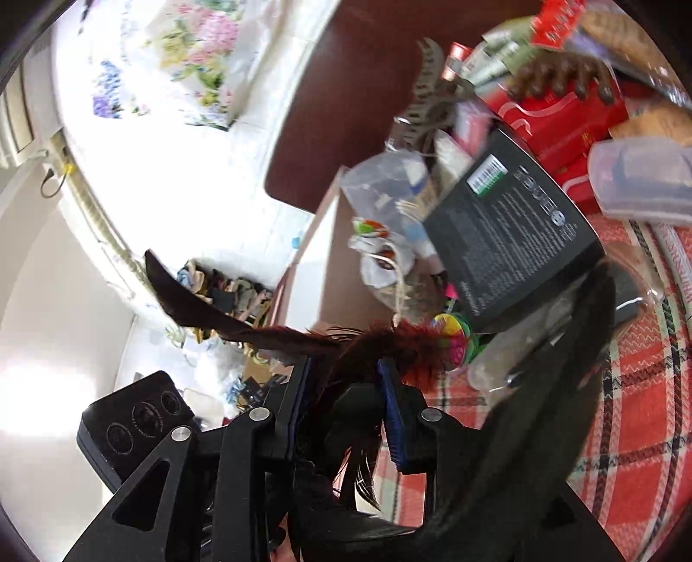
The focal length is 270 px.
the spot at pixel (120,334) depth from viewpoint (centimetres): 170
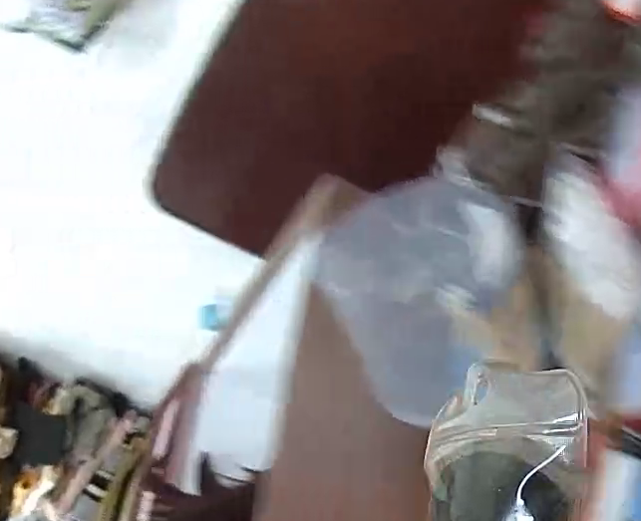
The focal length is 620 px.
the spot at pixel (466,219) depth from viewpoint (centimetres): 26
